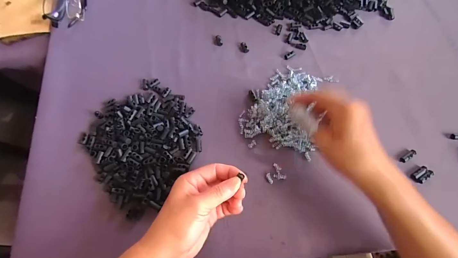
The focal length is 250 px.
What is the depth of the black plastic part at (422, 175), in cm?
36.1
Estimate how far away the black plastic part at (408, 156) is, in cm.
37.1
